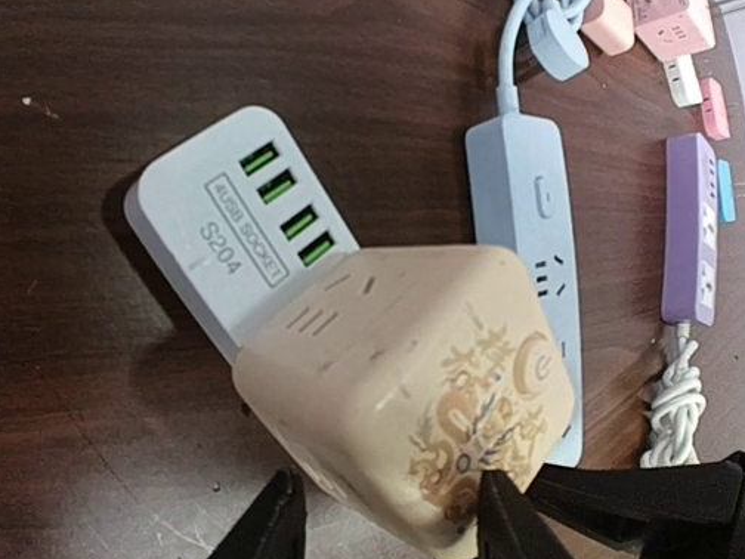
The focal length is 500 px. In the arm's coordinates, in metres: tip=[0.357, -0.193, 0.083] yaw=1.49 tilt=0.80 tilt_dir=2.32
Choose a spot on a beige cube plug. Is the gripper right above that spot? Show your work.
Beige cube plug: pixel (410, 376)
Going straight down, the gripper lands at: (390, 492)
Offset right in the image ≈ -0.006 m (measured parallel to the ground, though from here the point appears right of the landing spot)
Offset up in the image ≈ 0.028 m
Image right, in the arm's axes = (cos(yaw), sin(yaw)) = (cos(1.49), sin(1.49)) = (0.081, 0.997)
Image up, in the arm's axes = (-sin(yaw), cos(yaw)) = (-0.997, 0.081)
Move = offset right * image right + offset up * image up = -0.006 * (0.081, 0.997) + 0.028 * (-0.997, 0.081) = (-0.028, -0.004) m
Goal = tip + move = (0.357, -0.193) + (-0.028, -0.004) = (0.329, -0.197) m
Length of the move = sqrt((-0.028)^2 + (-0.004)^2) = 0.028 m
Lined up (within 0.02 m)? 0.028 >= 0.02, so no
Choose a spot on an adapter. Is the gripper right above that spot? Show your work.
Adapter: pixel (692, 161)
Going straight down, the gripper lands at: (390, 492)
Offset right in the image ≈ 0.342 m
Offset up in the image ≈ 0.148 m
Image right, in the arm's axes = (cos(yaw), sin(yaw)) = (cos(1.49), sin(1.49)) = (0.081, 0.997)
Image up, in the arm's axes = (-sin(yaw), cos(yaw)) = (-0.997, 0.081)
Move = offset right * image right + offset up * image up = 0.342 * (0.081, 0.997) + 0.148 * (-0.997, 0.081) = (-0.120, 0.353) m
Goal = tip + move = (0.357, -0.193) + (-0.120, 0.353) = (0.237, 0.160) m
Length of the move = sqrt((-0.120)^2 + 0.353^2) = 0.373 m
Lined up (within 0.02 m)? 0.373 >= 0.02, so no
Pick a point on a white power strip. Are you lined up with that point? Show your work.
White power strip: pixel (240, 224)
Going straight down, the gripper lands at: (390, 492)
Offset right in the image ≈ -0.017 m
Offset up in the image ≈ 0.061 m
Image right, in the arm's axes = (cos(yaw), sin(yaw)) = (cos(1.49), sin(1.49)) = (0.081, 0.997)
Image up, in the arm's axes = (-sin(yaw), cos(yaw)) = (-0.997, 0.081)
Move = offset right * image right + offset up * image up = -0.017 * (0.081, 0.997) + 0.061 * (-0.997, 0.081) = (-0.062, -0.012) m
Goal = tip + move = (0.357, -0.193) + (-0.062, -0.012) = (0.295, -0.205) m
Length of the move = sqrt((-0.062)^2 + (-0.012)^2) = 0.063 m
Lined up (within 0.02 m)? 0.063 >= 0.02, so no
